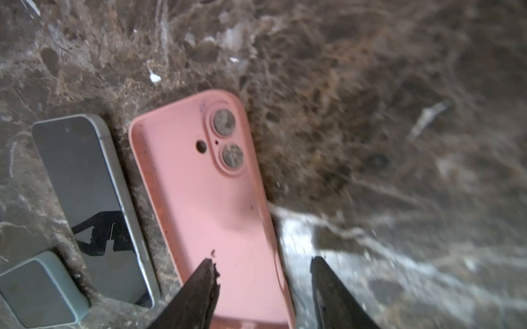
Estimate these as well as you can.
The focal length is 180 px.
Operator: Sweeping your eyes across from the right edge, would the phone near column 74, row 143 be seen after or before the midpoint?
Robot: after
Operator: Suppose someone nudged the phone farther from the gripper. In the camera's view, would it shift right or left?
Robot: left
